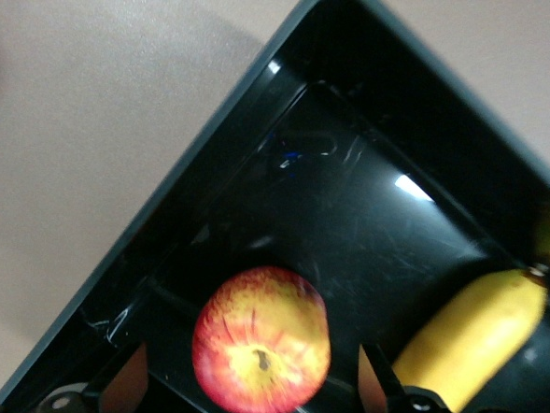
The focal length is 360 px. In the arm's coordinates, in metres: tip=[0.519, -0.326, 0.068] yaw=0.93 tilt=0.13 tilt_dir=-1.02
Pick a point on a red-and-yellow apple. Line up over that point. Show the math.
Red-and-yellow apple: at (261, 341)
Spot straight below the gripper: (254, 357)
Offset right in the image ≈ 0.004 m
Offset up in the image ≈ 0.008 m
Image right, in the arm's axes = (cos(yaw), sin(yaw)) = (cos(0.93), sin(0.93)) = (0.598, 0.802)
Image up, in the arm's axes = (-sin(yaw), cos(yaw)) = (-0.802, 0.598)
Move = offset right × image right + offset up × image up = 0.004 × (0.598, 0.802) + 0.008 × (-0.802, 0.598) = (-0.004, 0.008) m
New position = tip + move = (0.519, -0.326) + (-0.004, 0.008) = (0.515, -0.318) m
Length of the move = √((-0.004)² + 0.008²) = 0.009 m
Lined up before the move (within 0.02 m)? 0.009 < 0.02, so yes
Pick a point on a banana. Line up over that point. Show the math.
Banana: at (473, 336)
Spot straight below the gripper: (254, 357)
Offset right in the image ≈ 0.120 m
Offset up in the image ≈ -0.008 m, ignoring height (the point only appears above the landing spot because of the viewpoint)
Image right, in the arm's axes = (cos(yaw), sin(yaw)) = (cos(0.93), sin(0.93)) = (0.598, 0.802)
Image up, in the arm's axes = (-sin(yaw), cos(yaw)) = (-0.802, 0.598)
Move = offset right × image right + offset up × image up = 0.120 × (0.598, 0.802) + (-0.008) × (-0.802, 0.598) = (0.078, 0.091) m
New position = tip + move = (0.519, -0.326) + (0.078, 0.091) = (0.597, -0.235) m
Length of the move = √(0.078² + 0.091²) = 0.120 m
Lined up before the move (within 0.02 m)? 0.120 ≥ 0.02, so no
